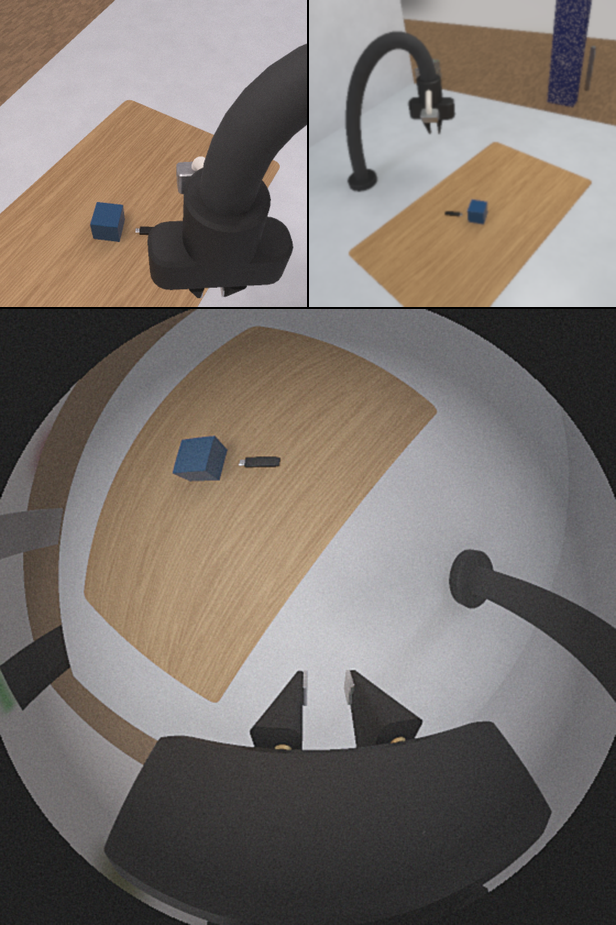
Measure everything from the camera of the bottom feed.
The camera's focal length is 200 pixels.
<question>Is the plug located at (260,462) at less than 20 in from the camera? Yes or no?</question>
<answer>yes</answer>
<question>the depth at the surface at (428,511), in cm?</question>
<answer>21.4 cm</answer>
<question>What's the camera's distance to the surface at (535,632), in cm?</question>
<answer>28.2 cm</answer>
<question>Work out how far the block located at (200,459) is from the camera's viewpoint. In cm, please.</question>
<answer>14.9 cm</answer>
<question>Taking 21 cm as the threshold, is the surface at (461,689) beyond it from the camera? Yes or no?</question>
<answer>yes</answer>
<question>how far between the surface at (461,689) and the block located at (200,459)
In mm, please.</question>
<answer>567 mm</answer>
